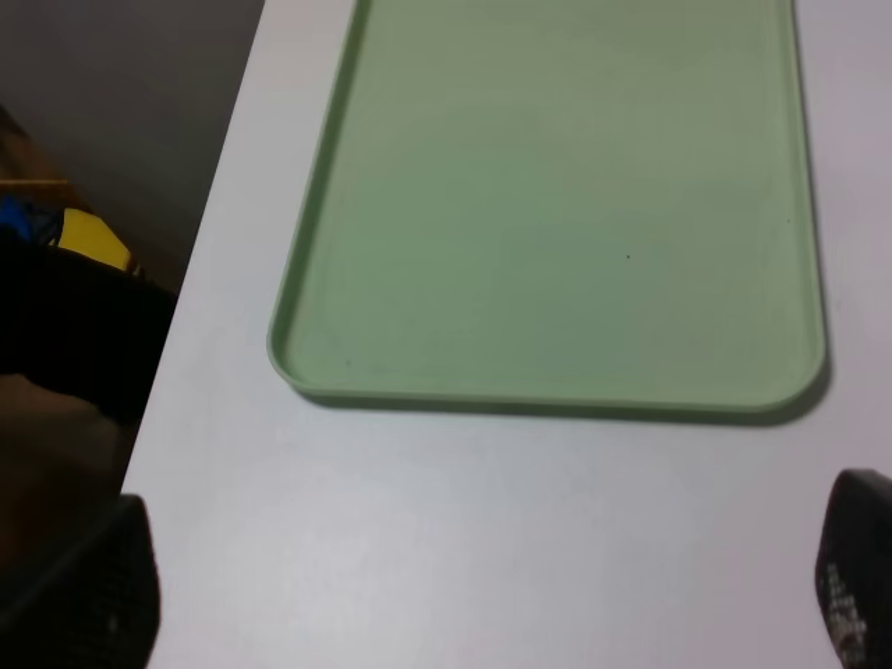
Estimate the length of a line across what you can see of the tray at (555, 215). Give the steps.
Real size ~ 26.3 cm
Edges: (304, 206), (810, 206)
Size in the image = 810 - 304 = 506 px
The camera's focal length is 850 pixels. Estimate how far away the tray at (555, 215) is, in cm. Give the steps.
Depth = focal length * real size / size in the image = 850 * 26.3 / 506 = 44.2 cm
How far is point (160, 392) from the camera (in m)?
0.436
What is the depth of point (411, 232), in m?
0.459
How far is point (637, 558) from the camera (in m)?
0.351
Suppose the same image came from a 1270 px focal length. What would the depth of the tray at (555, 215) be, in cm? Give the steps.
Depth = focal length * real size / size in the image = 1270 * 26.3 / 506 = 66.0 cm
